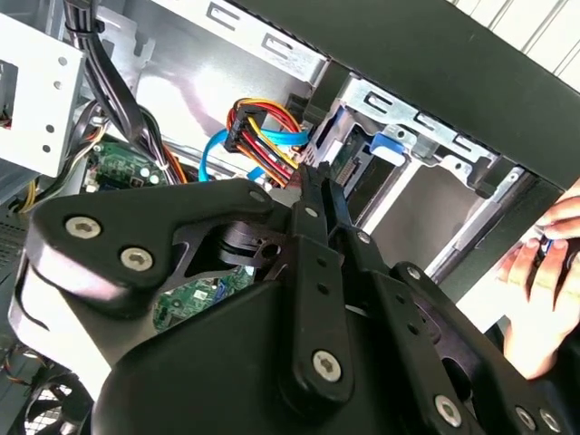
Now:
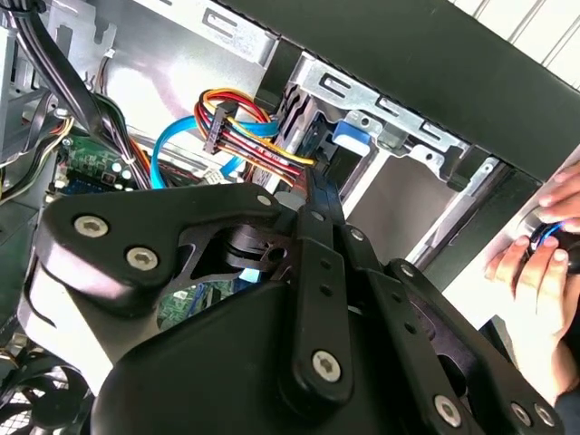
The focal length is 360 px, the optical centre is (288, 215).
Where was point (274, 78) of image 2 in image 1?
[322, 95]
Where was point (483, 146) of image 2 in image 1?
[510, 157]
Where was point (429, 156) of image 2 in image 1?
[458, 165]
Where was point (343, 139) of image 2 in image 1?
[381, 150]
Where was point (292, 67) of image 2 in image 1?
[339, 86]
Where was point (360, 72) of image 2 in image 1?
[402, 91]
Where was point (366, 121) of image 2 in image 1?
[402, 134]
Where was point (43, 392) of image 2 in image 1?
[69, 390]
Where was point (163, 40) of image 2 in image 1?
[192, 51]
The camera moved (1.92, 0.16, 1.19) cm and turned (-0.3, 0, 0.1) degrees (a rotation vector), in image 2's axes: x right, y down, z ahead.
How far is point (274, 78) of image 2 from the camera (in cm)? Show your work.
In image 1: (322, 95)
Lens distortion: small
Corrected for the turn = (322, 95) rotated by (0.3, 0, -0.1) degrees = (322, 93)
Disparity in x = 322 - 274 = 48 px
Pixels from centre = 322 - 288 = 34 px
Depth = (focal length * move right - pixels from centre * move ahead) / disparity = (360 * 1.92 - 34 * 1.19) / 48 = (691.2 - 40.46) / 48 = 650.74 / 48 = 13.6 cm
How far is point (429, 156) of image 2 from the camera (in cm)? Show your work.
In image 1: (458, 165)
Lens distortion: small
Corrected for the turn = (458, 165) rotated by (0.3, 0, -0.1) degrees = (458, 163)
Disparity in x = 458 - 429 = 29 px
Pixels from centre = 458 - 288 = 170 px
Depth = (focal length * move right - pixels from centre * move ahead) / disparity = (360 * 1.92 - 170 * 1.19) / 29 = (691.2 - 202.3) / 29 = 488.9 / 29 = 16.9 cm
